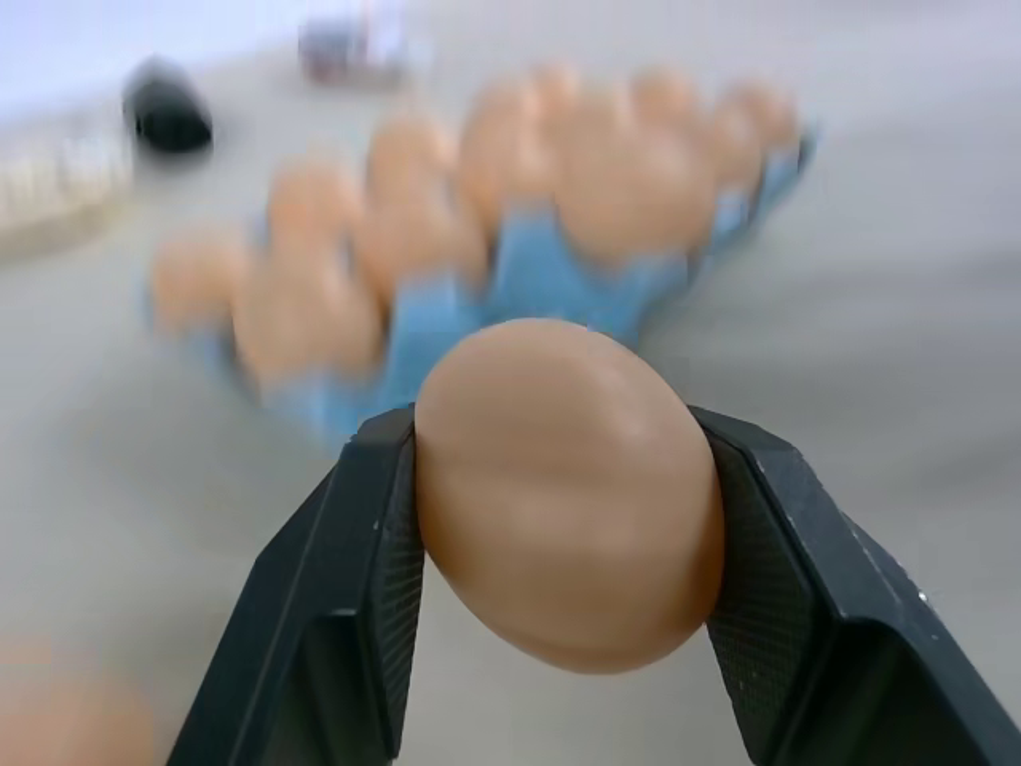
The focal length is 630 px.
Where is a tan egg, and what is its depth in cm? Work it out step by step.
Position in the image: (571, 514)
Opposite edges: (417, 499), (718, 493)
Apparent size = sqrt((718 - 417)^2 + (499 - 493)^2) = 301 px
Actual size ≈ 3.8 cm
Distance = focal length * actual size / apparent size = 630 * 3.8 / 301 = 8.0 cm
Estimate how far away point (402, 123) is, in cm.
24.4
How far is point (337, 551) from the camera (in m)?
0.065
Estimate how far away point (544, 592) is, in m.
0.075
